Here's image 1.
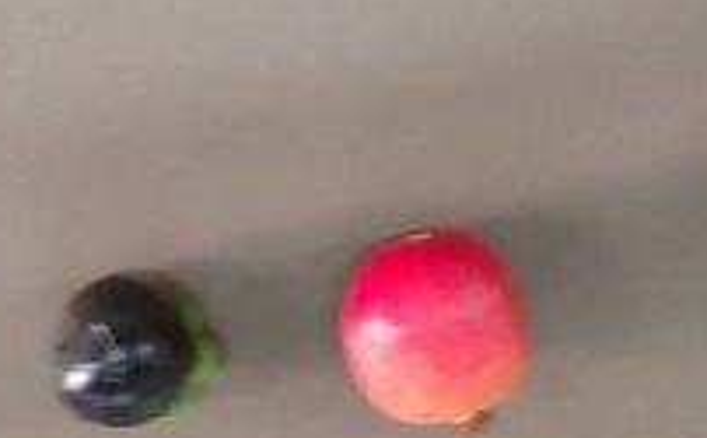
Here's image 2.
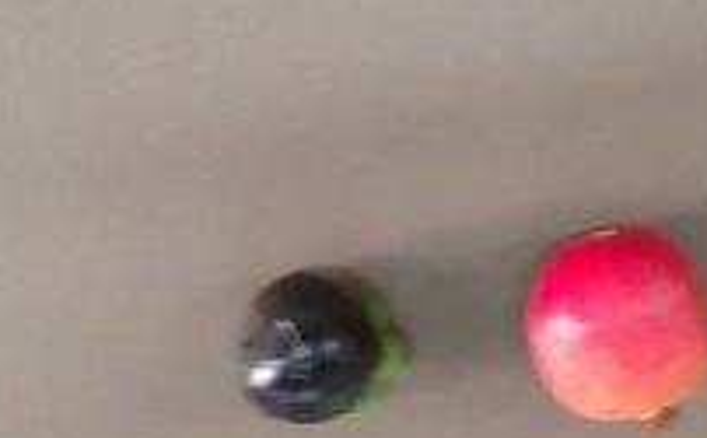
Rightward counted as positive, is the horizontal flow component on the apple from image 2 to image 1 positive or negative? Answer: negative
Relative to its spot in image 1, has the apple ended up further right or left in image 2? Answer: right
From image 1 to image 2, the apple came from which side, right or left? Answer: left
